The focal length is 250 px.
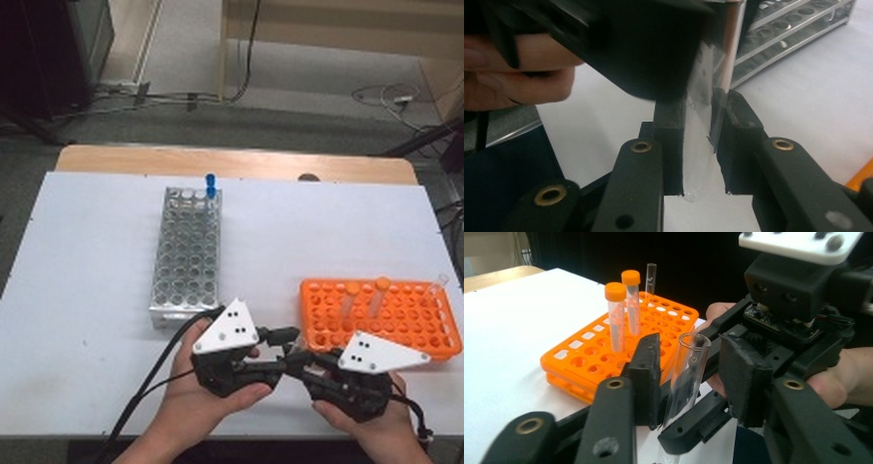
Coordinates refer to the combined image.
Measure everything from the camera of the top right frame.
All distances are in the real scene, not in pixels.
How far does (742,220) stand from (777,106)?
12.2 centimetres

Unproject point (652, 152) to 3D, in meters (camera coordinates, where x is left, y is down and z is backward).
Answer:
(0.005, 0.011, -0.071)

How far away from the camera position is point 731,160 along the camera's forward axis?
0.262 ft

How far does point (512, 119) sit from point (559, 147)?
1.192 meters

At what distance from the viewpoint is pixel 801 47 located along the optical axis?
0.999 ft

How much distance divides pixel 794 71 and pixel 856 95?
6.6 centimetres

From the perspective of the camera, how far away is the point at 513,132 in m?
1.189

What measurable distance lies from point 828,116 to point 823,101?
0.82 inches

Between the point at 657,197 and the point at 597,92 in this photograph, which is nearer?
the point at 657,197

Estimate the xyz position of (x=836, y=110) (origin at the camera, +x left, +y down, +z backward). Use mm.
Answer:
(-162, -5, -229)

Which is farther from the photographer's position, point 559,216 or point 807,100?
point 807,100

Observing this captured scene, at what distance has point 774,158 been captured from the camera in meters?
0.068

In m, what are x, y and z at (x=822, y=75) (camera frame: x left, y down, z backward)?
(-0.171, -0.045, -0.264)

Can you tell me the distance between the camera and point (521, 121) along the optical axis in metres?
1.235

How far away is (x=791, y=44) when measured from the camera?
284mm

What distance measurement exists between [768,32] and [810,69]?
0.220 ft

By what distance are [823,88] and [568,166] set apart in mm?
269

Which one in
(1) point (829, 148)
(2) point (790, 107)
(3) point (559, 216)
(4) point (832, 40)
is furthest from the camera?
(4) point (832, 40)

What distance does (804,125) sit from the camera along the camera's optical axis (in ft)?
0.733

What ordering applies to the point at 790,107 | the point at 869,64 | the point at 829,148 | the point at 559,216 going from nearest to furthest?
the point at 559,216 < the point at 829,148 < the point at 790,107 < the point at 869,64

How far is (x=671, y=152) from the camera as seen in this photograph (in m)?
0.080

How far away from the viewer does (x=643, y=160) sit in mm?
68

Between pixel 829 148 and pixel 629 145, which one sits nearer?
pixel 629 145
